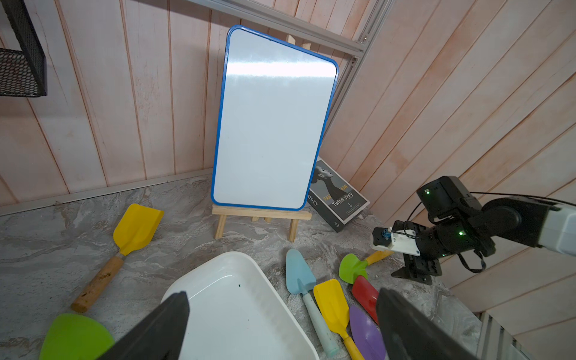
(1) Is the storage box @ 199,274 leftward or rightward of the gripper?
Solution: left
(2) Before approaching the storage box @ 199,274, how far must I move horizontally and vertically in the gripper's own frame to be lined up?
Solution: 0.138 m left / 0.191 m down
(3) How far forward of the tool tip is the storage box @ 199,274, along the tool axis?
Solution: 0.176 m
